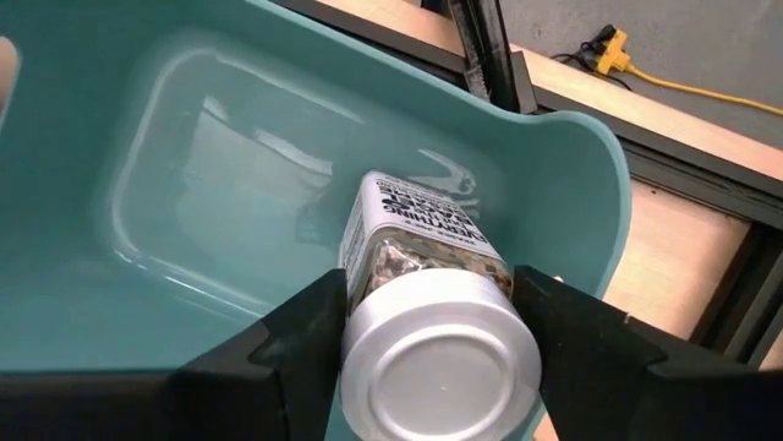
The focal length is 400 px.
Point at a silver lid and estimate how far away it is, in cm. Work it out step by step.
Location: (442, 375)
Edge pixels: (343, 354), (538, 354)
Apparent size = 538 - 343 = 195 px
True size ≈ 4.1 cm
Distance from the camera = focal length × true size / apparent size = 400 × 4.1 / 195 = 8.4 cm
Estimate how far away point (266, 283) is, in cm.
20.6
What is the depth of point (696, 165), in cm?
18.1
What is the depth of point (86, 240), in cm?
18.4
